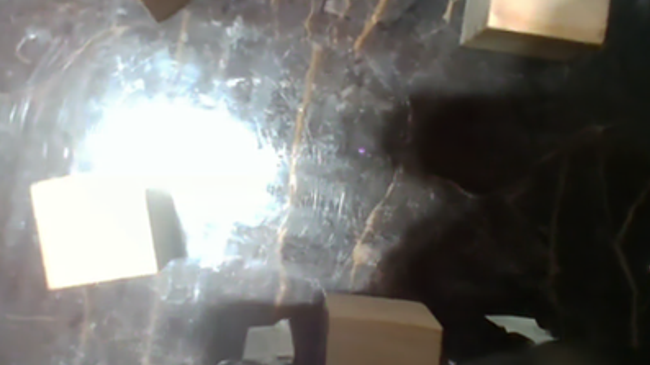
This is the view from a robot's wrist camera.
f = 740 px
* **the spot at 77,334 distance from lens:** 224 mm
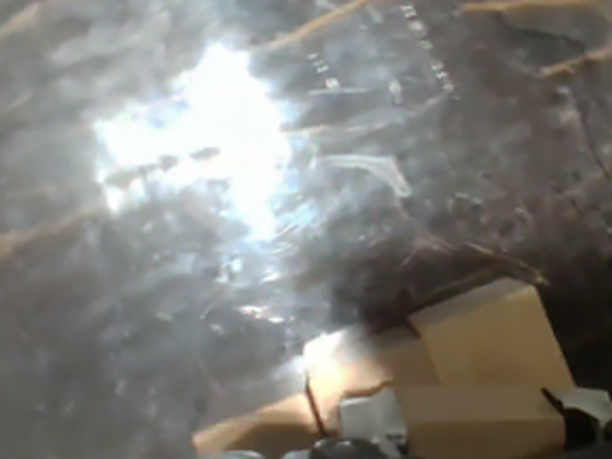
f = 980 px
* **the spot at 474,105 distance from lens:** 264 mm
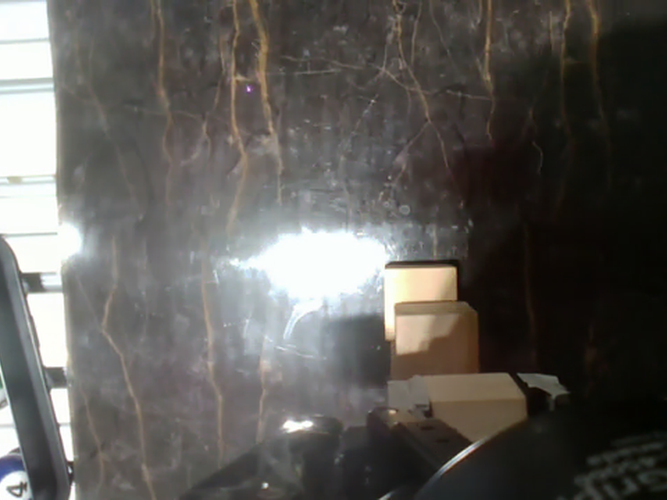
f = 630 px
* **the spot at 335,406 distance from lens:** 288 mm
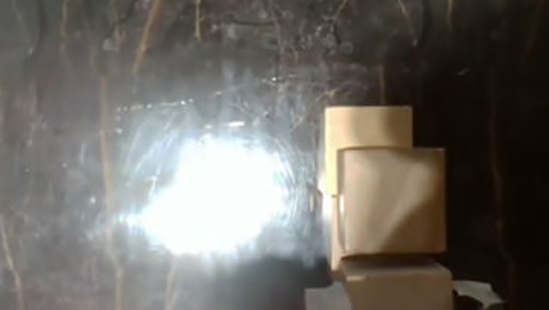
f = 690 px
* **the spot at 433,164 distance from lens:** 202 mm
